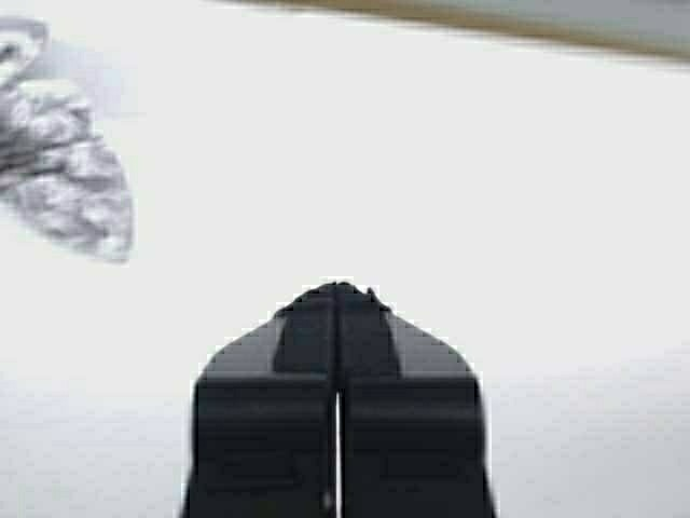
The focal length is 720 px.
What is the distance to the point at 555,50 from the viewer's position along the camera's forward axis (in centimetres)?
86.5

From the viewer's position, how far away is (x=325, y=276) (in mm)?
669
